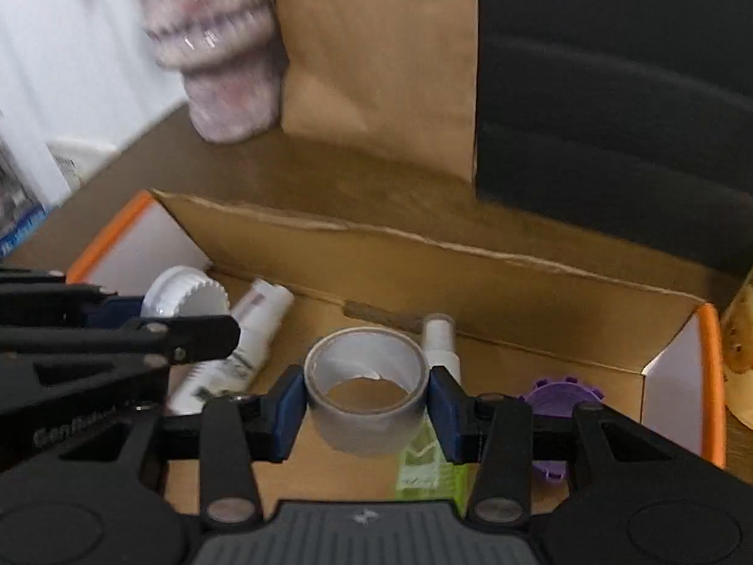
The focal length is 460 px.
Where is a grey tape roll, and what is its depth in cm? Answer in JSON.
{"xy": [374, 353], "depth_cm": 14.8}
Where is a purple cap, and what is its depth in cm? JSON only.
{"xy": [551, 398], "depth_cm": 20.1}
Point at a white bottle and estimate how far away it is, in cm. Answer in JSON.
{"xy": [262, 309], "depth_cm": 25.7}
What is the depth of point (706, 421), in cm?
13.3
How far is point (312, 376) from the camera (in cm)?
13.3
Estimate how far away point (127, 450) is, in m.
0.067
